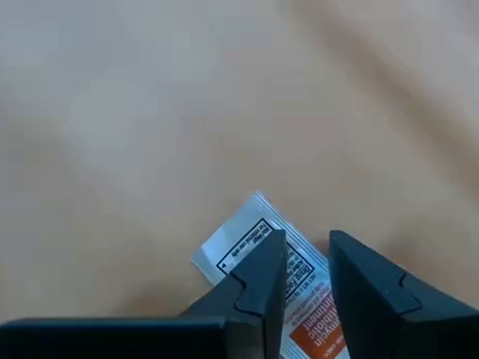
In the tool frame, what's the up-or-down component of the offset to the white packet at pixel x=315, y=351 from the tool axis?
Answer:
15 millimeters down.
